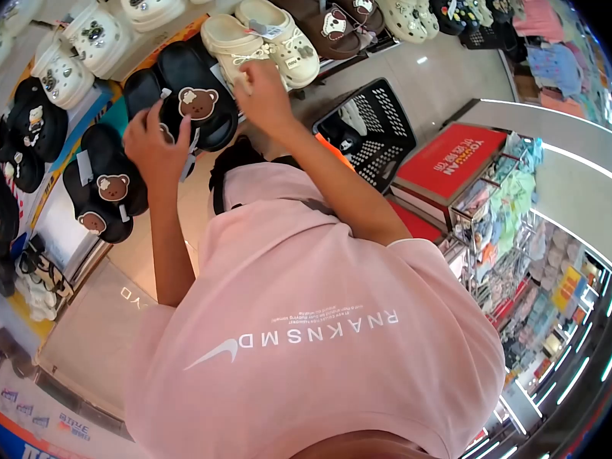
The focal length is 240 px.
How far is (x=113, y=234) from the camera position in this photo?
0.41m

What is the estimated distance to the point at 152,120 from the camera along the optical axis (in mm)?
274

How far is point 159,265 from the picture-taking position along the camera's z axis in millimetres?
345

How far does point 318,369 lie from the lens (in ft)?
0.54

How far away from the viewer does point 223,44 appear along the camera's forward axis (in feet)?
1.03

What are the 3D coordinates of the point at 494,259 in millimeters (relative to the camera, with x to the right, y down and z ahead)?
(1281, 193, 1194)

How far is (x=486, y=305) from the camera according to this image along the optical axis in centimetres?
139.0

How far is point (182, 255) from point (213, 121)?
268mm

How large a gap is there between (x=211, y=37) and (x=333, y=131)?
35.73 inches

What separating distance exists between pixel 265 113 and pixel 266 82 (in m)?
0.05

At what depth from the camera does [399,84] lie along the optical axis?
1423mm

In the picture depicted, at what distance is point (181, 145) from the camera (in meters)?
0.31

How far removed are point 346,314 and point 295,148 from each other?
0.877ft

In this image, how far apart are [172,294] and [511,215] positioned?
170.5 centimetres

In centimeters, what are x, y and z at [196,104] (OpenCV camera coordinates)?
(-18.6, -21.8, 33.3)

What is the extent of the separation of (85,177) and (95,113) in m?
0.18

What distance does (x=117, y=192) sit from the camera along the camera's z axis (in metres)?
0.35

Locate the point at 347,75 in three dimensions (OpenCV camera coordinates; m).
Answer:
(0.301, -1.041, 1.333)
